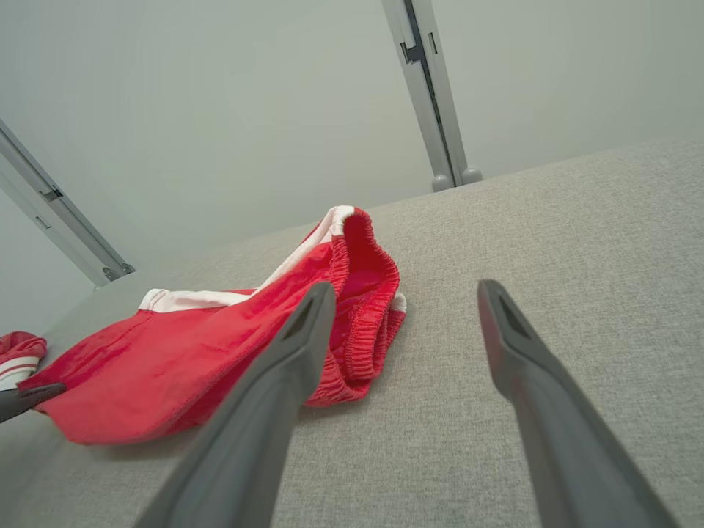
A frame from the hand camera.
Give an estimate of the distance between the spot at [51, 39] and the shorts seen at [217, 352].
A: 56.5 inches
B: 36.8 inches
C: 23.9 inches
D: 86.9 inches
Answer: B
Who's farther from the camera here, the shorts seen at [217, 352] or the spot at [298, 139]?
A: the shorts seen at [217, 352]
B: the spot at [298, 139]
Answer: B
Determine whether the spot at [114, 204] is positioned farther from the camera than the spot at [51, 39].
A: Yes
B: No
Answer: A
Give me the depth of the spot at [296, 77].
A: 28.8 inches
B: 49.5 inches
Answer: A
